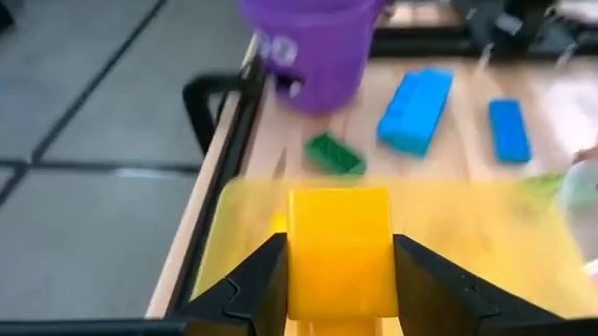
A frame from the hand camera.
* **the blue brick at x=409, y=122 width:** 6 centimetres
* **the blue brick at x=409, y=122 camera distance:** 36 centimetres
